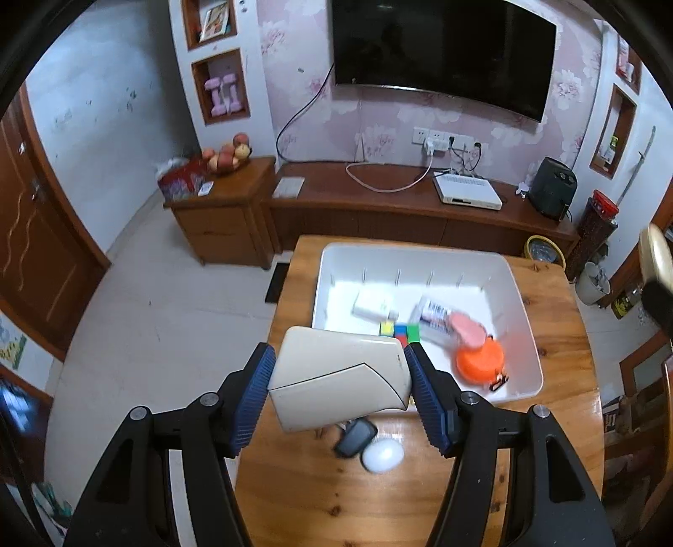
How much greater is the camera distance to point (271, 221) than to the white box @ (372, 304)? 81.4 centimetres
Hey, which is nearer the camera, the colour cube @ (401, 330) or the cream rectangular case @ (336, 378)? the cream rectangular case
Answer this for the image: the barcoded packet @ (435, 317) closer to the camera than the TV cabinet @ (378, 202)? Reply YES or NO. YES
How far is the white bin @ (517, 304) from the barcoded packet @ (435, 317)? 13.5 centimetres
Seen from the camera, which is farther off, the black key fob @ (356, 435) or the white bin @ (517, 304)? the white bin
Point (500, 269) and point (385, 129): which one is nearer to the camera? point (500, 269)
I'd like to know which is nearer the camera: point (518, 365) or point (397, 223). point (518, 365)
